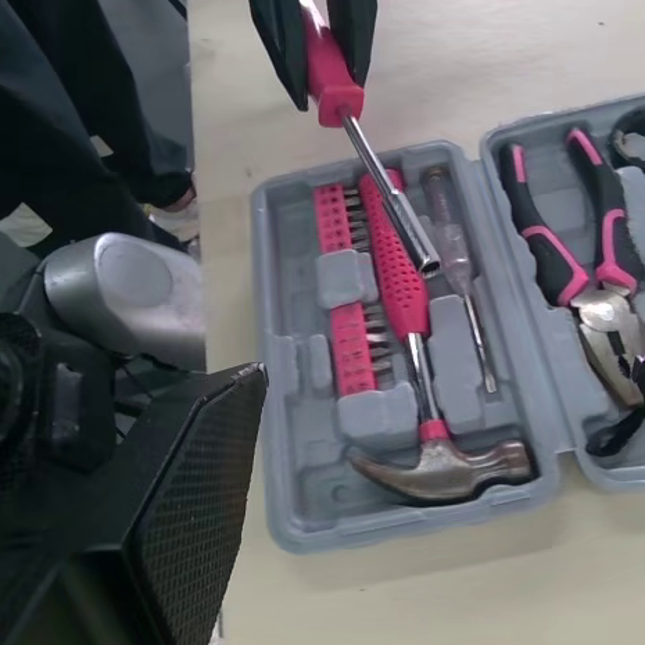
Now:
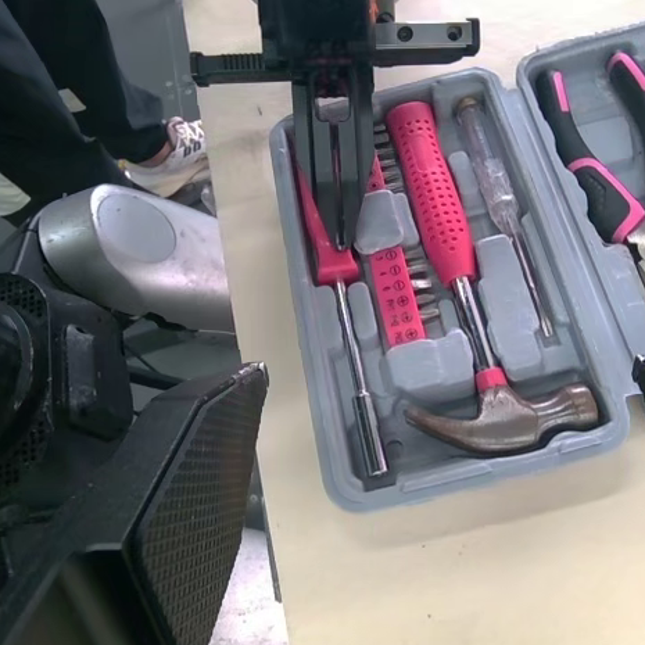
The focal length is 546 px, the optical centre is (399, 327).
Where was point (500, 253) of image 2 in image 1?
[451, 312]
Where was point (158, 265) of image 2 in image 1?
[153, 309]
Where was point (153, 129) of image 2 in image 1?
[176, 176]
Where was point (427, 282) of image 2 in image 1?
[382, 336]
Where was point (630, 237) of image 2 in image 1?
[573, 301]
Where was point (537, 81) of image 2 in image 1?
[500, 153]
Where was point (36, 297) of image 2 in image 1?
[32, 336]
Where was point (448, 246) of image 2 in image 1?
[403, 303]
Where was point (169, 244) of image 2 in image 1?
[166, 290]
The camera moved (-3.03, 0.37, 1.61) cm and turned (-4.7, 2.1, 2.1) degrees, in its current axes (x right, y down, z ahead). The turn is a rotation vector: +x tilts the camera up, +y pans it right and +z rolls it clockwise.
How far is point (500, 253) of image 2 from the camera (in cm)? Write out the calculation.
Same point in image 1: (451, 312)
Lens distortion: small
With the camera's turn undone = (451, 312) rotated by (4.7, -2.1, -2.1) degrees = (430, 266)
Parallax in x = 430 - 500 = -70 px
Pixels from centre = 430 - 399 = 31 px
Depth = (focal length × move right - pixels from centre × move ahead) / parallax = (546 × (-3.03) - 31 × 1.61) / (-70) = (-1654.38 - 49.91) / (-70) = -1704.29 / (-70) = 24.3 cm
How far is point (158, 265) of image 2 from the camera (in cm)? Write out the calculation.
Same point in image 1: (153, 309)
Lens distortion: small
With the camera's turn undone = (153, 309) rotated by (4.7, -2.1, -2.1) degrees = (126, 273)
Parallax in x = 126 - 158 = -32 px
Pixels from centre = 126 - 399 = -273 px
Depth = (focal length × move right - pixels from centre × move ahead) / parallax = (546 × (-3.03) - (-273) × 1.61) / (-32) = (-1654.38 - (-439.53)) / (-32) = -1214.85 / (-32) = 38.0 cm
